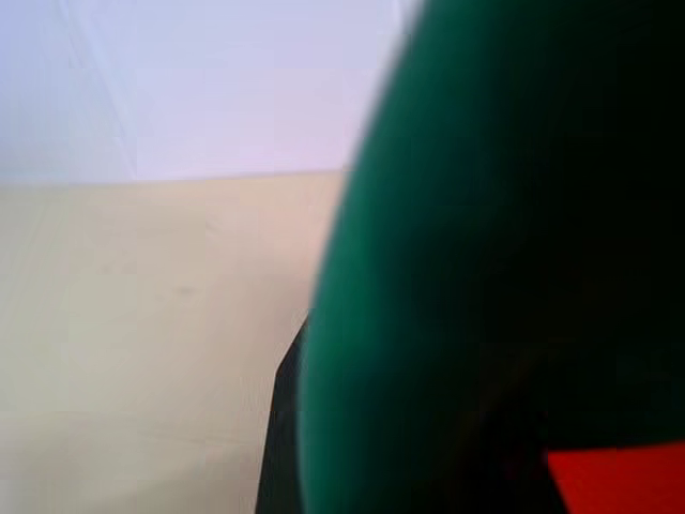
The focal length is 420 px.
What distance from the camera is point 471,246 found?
0.098 metres

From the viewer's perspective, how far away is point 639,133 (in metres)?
0.086

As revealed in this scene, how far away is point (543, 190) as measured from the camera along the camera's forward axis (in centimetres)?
9.2

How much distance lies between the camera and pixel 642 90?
3.36 inches

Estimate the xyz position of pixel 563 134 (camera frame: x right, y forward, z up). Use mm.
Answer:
(50, 92, 27)

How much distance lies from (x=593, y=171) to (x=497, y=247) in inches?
0.99

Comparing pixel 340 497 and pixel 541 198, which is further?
pixel 541 198

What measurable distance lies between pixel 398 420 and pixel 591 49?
3.45 inches

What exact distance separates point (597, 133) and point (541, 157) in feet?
0.039

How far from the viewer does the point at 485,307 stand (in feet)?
0.297

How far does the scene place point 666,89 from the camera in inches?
3.28

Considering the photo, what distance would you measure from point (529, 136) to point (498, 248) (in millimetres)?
27

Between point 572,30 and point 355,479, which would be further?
point 572,30

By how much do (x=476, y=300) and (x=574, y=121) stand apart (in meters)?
0.045

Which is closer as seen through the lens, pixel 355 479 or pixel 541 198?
pixel 355 479

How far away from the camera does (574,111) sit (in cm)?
9.2

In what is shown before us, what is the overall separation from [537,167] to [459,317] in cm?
3.8

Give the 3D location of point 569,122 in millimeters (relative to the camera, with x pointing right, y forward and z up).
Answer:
(52, 92, 29)

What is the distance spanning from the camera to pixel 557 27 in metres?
0.094

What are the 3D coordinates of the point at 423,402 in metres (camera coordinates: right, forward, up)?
(0.015, 0.072, -0.025)

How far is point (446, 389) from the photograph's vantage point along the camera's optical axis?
7.3 cm
